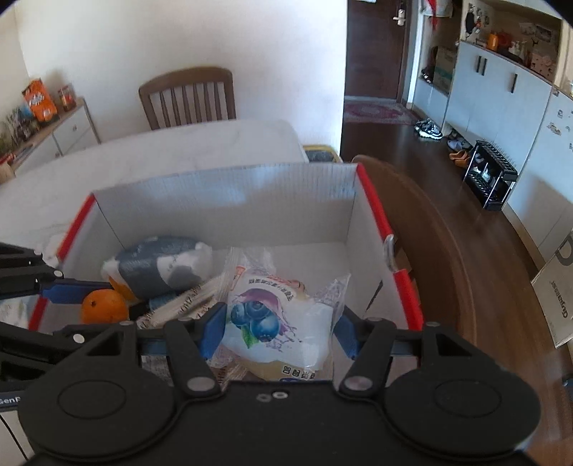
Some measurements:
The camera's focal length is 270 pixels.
Operator: Point to any worktop, then give the depth in m. It may not be in the frame, in which case answer 'null'.
Robot: (161, 154), 0.477 m
Operator: Please tell me the depth of the spot at (224, 36) as seen from the camera. (Unit: m)
Robot: 0.855
Operator: Where in the image do you see the blueberry snack pack, and how far from the camera (in m)? It may not be in the frame, in which case answer 'null'.
Robot: (278, 324), 0.119 m
